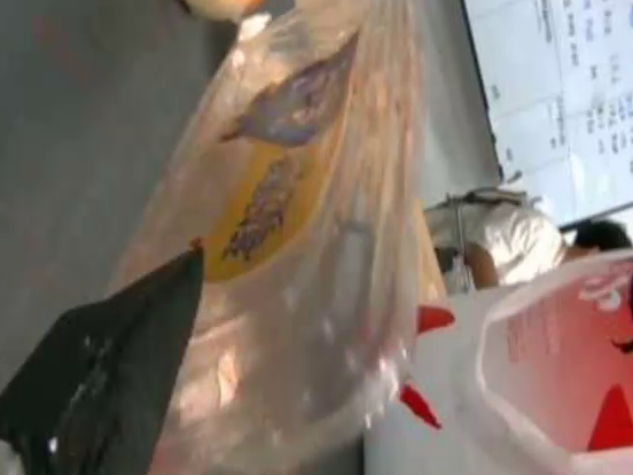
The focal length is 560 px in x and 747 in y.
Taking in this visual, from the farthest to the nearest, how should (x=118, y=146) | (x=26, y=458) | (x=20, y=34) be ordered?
(x=118, y=146) > (x=20, y=34) > (x=26, y=458)

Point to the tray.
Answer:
[292, 248]

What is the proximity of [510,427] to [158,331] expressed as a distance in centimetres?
24.0

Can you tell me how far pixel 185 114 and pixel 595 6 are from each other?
9.394 feet

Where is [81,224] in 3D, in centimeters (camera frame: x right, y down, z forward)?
(-8.3, -0.3, 20.9)

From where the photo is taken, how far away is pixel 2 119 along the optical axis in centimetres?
18.8

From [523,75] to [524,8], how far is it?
29.3 centimetres

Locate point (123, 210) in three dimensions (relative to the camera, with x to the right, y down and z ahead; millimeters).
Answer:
(-76, -8, 230)

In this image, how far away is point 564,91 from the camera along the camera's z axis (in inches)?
113.87

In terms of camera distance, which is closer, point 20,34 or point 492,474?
point 20,34

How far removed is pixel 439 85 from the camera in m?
3.214

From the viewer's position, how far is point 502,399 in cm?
30.5

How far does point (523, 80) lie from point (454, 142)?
0.520 m

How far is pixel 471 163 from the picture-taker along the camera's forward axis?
3.459 meters

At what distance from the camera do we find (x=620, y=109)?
2.809 metres

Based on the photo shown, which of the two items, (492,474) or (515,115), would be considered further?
(515,115)

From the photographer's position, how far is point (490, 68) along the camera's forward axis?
301.7 cm

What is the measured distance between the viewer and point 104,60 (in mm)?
237
